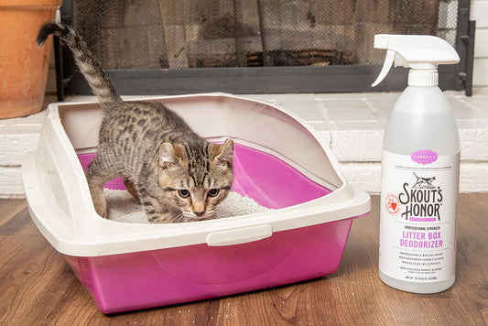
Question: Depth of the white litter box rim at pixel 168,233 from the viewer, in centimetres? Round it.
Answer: 93 centimetres

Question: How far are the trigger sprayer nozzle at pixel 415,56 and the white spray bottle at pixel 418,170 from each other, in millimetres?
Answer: 128 millimetres

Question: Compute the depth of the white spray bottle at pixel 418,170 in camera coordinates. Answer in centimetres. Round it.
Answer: 96 centimetres

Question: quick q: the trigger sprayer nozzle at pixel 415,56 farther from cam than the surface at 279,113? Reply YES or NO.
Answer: NO

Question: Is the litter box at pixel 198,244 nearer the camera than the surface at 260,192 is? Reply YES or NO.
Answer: YES

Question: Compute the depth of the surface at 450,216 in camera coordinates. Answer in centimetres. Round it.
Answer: 98 centimetres

